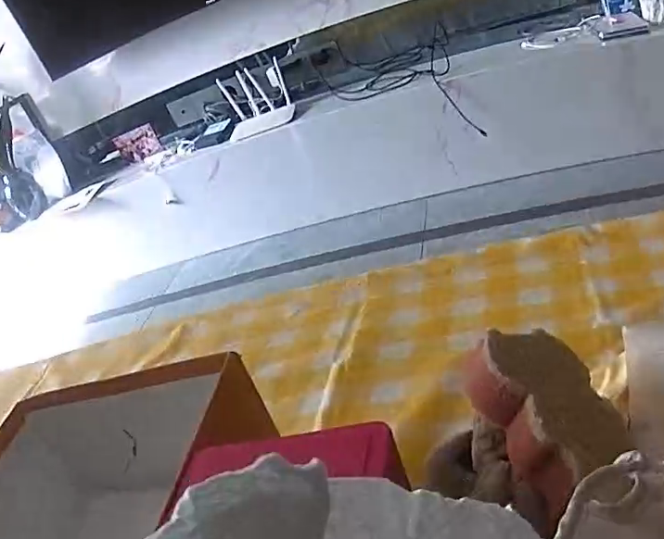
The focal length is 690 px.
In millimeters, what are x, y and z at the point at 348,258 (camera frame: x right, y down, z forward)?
(41, -28, 1765)

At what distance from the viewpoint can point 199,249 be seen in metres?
2.141

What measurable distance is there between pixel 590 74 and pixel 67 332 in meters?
1.714

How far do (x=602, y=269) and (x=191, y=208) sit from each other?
1.625m

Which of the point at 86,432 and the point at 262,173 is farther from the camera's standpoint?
the point at 262,173

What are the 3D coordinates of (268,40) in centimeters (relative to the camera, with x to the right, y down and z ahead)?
(-15.9, -69.8, 202.9)

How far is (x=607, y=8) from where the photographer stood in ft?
5.774

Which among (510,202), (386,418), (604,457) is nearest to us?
(604,457)

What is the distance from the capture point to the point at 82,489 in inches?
22.60

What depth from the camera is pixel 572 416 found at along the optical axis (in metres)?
0.368

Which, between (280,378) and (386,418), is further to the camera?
(280,378)

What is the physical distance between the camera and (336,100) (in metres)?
1.909

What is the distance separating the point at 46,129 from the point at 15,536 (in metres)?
2.089

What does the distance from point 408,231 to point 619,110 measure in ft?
2.176

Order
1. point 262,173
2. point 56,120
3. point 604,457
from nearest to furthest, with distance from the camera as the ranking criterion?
1. point 604,457
2. point 262,173
3. point 56,120

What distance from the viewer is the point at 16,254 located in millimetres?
2282

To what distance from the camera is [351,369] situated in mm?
601

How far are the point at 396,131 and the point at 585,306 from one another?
133.8 cm

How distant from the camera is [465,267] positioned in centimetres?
68.4

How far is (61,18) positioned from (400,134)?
1077 mm

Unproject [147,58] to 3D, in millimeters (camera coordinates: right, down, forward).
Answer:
(-548, -693, 2114)

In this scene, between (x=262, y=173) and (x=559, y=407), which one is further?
(x=262, y=173)

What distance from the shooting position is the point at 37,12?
1961mm
